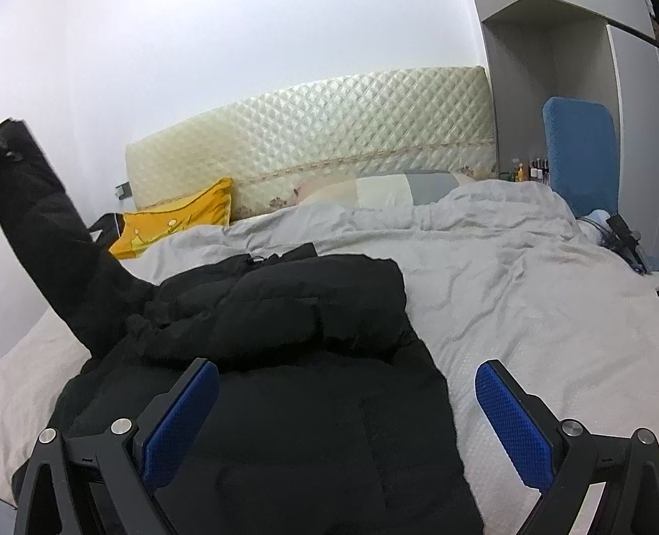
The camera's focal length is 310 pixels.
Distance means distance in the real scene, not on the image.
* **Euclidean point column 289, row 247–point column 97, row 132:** 151 centimeters
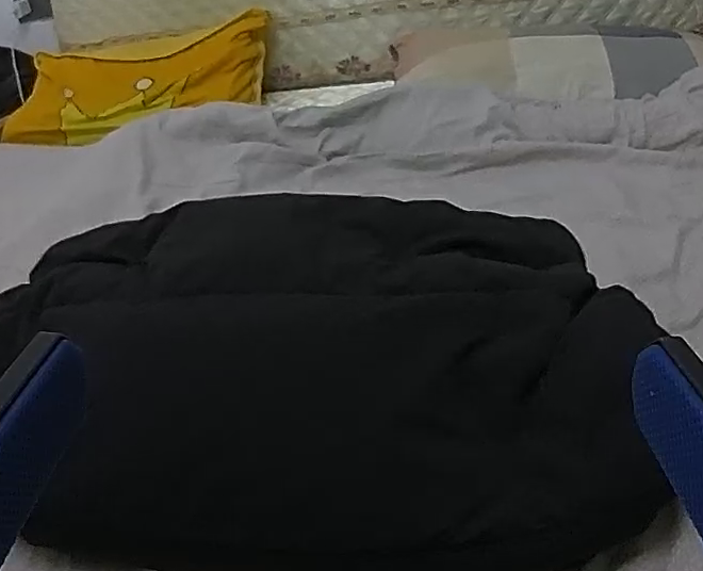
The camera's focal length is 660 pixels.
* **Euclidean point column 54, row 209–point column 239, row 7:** 72 centimeters
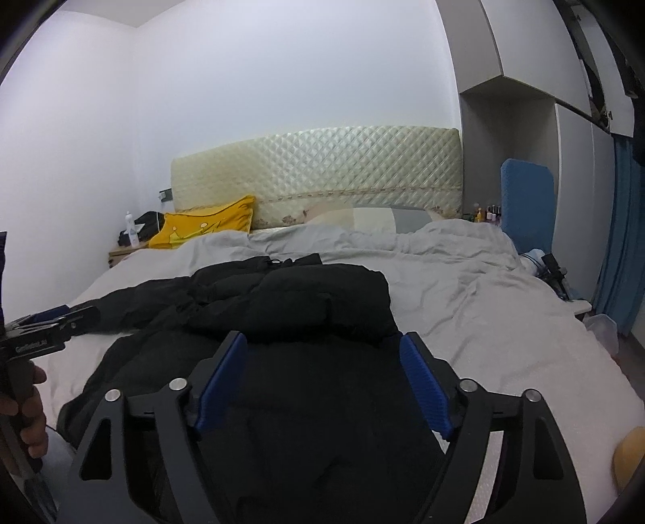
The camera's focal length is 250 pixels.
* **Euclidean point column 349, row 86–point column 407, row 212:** 80 centimeters
